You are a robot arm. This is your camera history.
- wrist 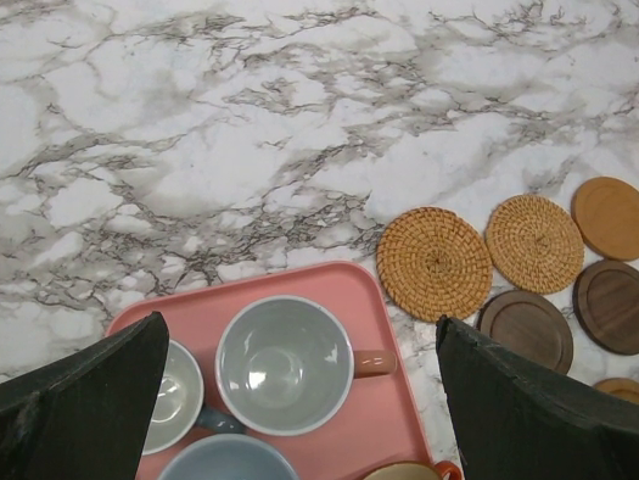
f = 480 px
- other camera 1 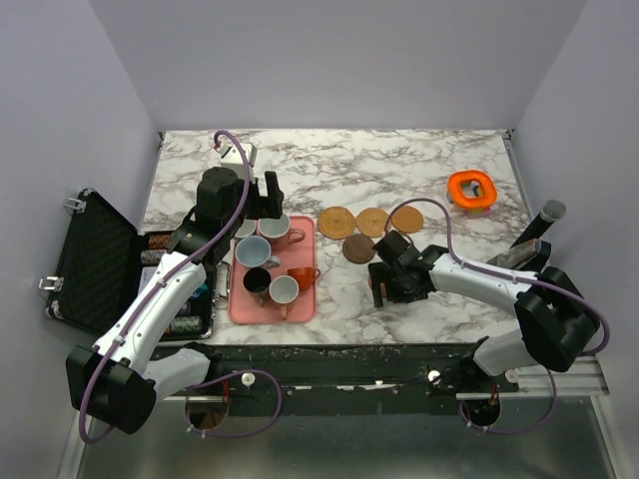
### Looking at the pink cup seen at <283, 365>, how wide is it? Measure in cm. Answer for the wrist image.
8

